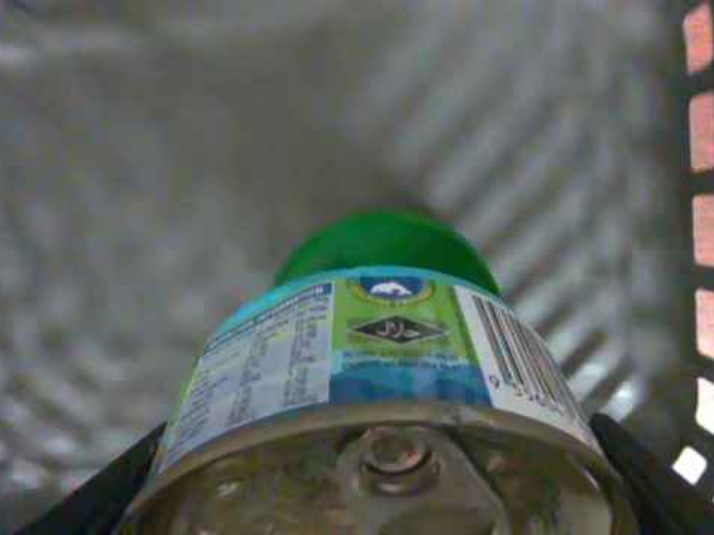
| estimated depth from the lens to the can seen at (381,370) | 5.6 centimetres |
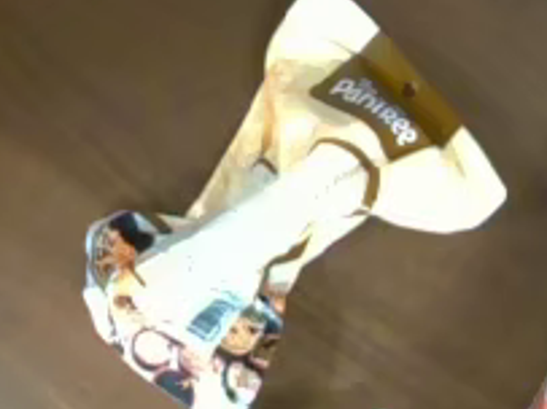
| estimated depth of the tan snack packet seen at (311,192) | 43.8 centimetres |
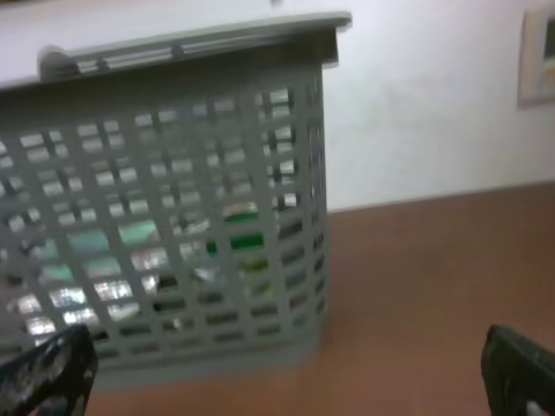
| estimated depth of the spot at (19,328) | 30.8 centimetres |
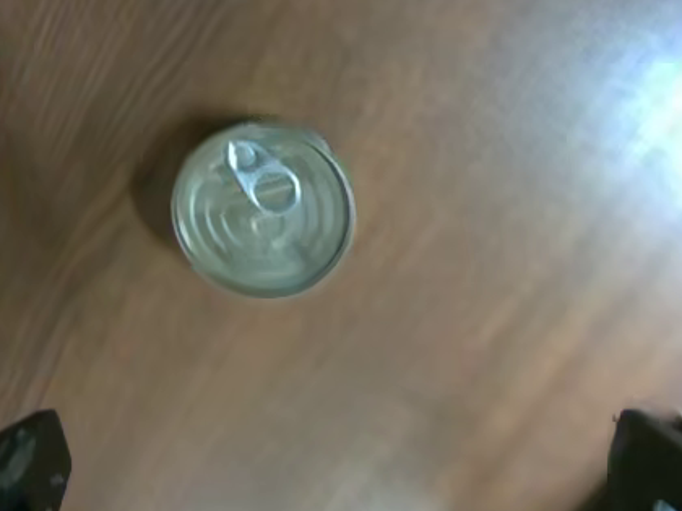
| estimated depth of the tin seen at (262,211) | 22.1 centimetres |
